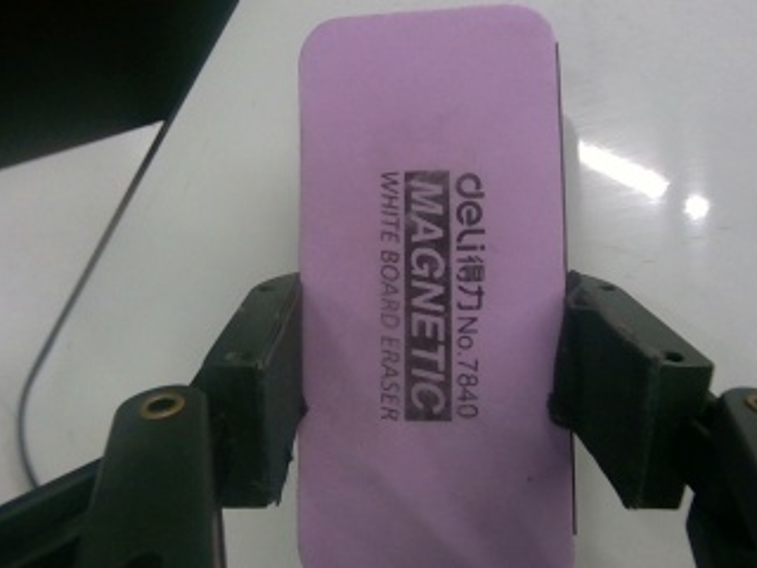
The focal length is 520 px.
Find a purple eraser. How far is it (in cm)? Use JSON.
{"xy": [436, 488], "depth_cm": 9.1}
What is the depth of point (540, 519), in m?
0.09
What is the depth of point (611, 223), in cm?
15.4
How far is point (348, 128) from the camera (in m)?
0.09
